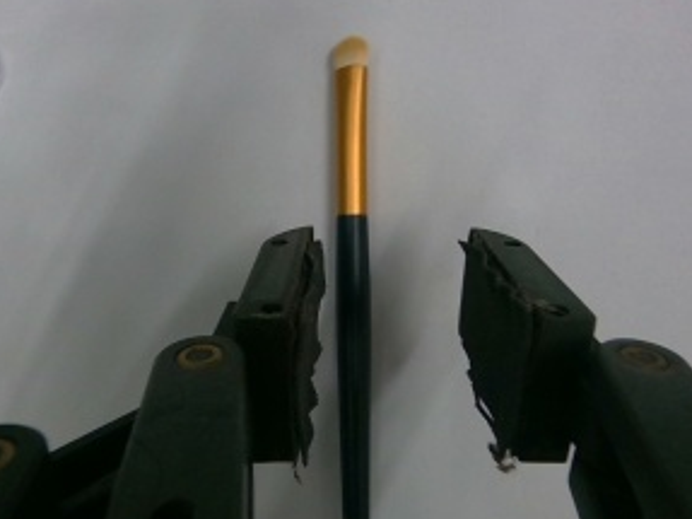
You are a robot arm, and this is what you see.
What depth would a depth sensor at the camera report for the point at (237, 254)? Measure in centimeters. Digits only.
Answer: 12.9
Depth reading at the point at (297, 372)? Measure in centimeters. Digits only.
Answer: 8.1
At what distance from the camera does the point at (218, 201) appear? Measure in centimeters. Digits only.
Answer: 12.9
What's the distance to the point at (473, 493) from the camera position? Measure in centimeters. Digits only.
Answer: 12.9
